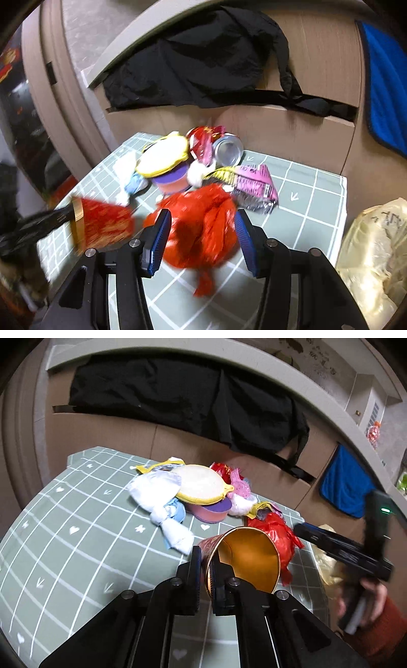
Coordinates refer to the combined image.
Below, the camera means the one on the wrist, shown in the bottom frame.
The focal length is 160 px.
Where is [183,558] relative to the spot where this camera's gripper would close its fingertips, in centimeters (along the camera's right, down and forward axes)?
(-2.8, 3.2, 7.4)

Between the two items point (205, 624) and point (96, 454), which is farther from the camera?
point (96, 454)

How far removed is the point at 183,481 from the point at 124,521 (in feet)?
0.38

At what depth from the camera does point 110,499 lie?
23.3cm

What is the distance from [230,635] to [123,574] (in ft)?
0.48

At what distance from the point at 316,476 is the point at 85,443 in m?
0.69

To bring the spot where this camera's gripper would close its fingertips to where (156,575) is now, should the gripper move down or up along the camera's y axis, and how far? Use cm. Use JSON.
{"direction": "down", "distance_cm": 4.6}

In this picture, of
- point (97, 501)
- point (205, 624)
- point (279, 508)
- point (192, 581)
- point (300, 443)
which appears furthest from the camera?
point (279, 508)

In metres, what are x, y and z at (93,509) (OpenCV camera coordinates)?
(-0.174, 0.001, 0.204)

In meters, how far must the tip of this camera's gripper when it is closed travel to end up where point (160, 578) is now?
0.08

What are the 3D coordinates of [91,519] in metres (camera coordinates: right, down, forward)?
(-0.169, 0.015, 0.190)

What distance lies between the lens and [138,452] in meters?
0.36

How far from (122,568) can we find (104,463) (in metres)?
0.26

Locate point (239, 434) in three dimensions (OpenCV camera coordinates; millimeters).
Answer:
(78, -163, 305)

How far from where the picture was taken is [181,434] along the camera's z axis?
1.089 ft

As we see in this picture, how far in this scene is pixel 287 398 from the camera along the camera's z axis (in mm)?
234

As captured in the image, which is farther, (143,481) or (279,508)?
(279,508)

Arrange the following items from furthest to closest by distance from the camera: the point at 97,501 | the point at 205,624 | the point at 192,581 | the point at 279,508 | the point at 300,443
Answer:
the point at 279,508 > the point at 300,443 > the point at 97,501 > the point at 205,624 > the point at 192,581

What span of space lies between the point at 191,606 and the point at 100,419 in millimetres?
466

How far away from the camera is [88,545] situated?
162mm

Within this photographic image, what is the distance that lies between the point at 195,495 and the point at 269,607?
19.8 cm

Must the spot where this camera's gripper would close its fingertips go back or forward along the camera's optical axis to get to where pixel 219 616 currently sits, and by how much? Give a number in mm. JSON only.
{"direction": "forward", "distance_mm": 24}

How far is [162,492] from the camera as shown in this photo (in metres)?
0.23

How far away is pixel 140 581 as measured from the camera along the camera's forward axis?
15.9 cm

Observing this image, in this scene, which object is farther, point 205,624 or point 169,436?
point 169,436

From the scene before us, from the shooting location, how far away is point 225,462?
0.36 metres

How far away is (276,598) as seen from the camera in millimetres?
64
